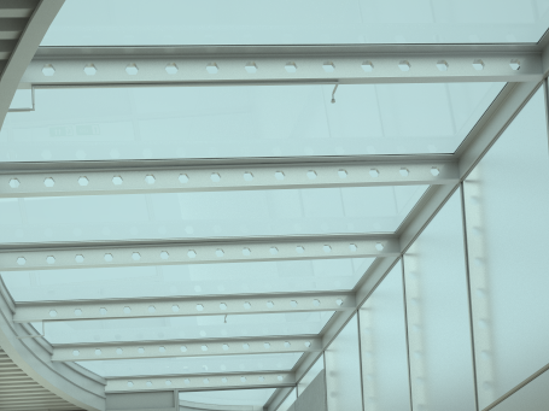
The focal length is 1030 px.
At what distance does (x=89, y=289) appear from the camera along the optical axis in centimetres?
1246

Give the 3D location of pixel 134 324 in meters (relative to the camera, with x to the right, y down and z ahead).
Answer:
(-1.83, 1.48, 13.78)

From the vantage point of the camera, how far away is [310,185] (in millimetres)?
10149

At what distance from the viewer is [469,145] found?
10.3m

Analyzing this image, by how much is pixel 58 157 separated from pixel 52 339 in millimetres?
5004

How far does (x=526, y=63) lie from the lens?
902 centimetres

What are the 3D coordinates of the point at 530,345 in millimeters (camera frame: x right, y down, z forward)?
(2088, 1105, 8620)

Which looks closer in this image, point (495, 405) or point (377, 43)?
point (495, 405)

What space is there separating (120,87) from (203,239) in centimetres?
346

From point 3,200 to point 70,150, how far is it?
1.12m

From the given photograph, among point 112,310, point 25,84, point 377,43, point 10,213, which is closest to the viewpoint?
point 25,84

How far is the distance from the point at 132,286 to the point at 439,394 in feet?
13.3

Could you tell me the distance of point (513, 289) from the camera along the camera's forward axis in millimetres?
9065

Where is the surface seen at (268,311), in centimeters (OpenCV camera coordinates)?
(-6, 127, 1324)

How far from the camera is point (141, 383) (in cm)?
1599

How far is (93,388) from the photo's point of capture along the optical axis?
15461 mm

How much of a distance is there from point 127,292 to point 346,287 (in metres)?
2.77

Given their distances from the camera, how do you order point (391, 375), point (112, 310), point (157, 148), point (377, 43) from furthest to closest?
1. point (112, 310)
2. point (391, 375)
3. point (157, 148)
4. point (377, 43)

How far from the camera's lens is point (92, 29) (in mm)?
7993

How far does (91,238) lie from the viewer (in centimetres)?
1115

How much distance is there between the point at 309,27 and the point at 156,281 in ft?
16.0

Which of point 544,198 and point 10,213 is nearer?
point 544,198

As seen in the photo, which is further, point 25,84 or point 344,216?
point 344,216
